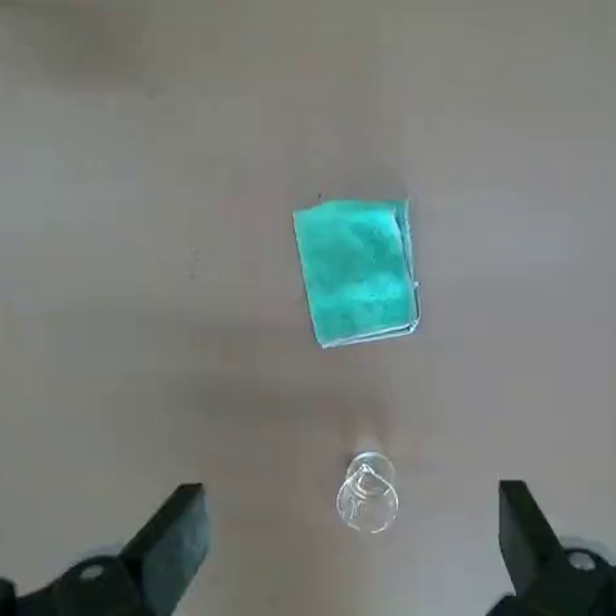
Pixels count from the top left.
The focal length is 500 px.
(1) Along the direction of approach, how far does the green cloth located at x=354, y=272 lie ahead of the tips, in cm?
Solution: The green cloth located at x=354, y=272: 37.3cm.
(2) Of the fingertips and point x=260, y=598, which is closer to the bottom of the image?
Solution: Point x=260, y=598 is closer to the bottom edge than the fingertips.
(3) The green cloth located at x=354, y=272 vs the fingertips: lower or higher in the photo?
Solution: In the photo, the green cloth located at x=354, y=272 appears higher than the fingertips.
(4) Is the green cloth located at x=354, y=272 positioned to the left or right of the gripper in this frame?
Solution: Easy: left.
